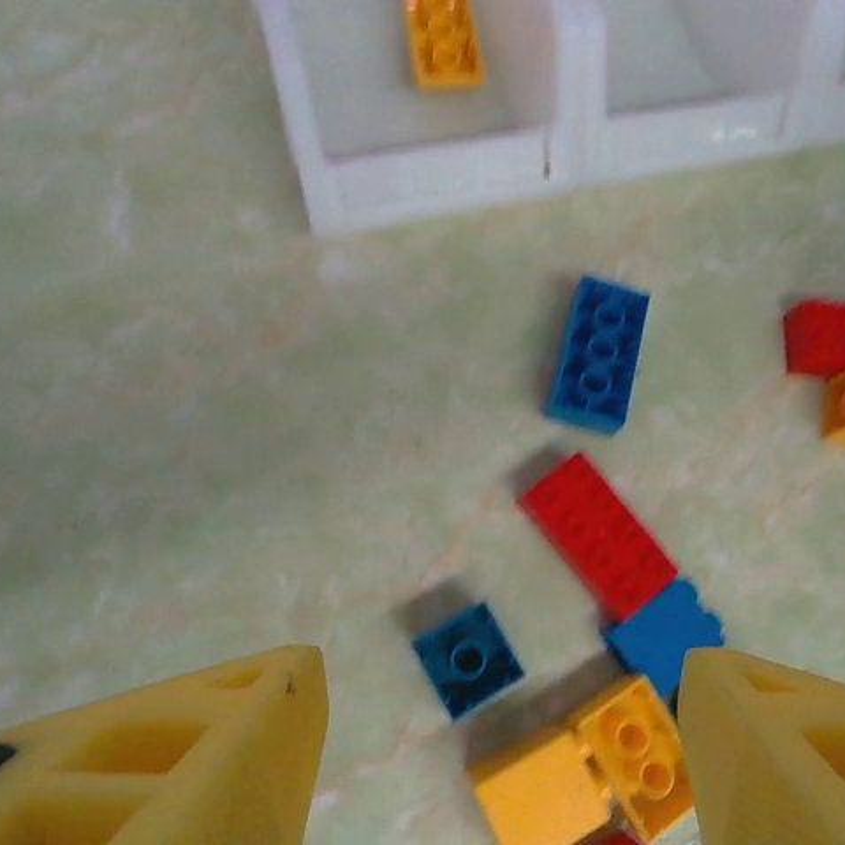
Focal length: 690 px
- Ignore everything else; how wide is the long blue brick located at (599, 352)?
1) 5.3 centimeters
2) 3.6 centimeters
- 2
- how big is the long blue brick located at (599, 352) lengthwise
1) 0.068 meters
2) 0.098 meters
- 1
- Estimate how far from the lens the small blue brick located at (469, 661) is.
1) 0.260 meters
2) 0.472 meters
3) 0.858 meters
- 1
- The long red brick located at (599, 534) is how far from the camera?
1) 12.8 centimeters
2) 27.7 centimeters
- 2
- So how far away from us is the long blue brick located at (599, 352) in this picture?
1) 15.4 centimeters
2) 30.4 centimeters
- 2
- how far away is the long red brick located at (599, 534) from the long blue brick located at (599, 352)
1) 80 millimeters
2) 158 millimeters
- 1
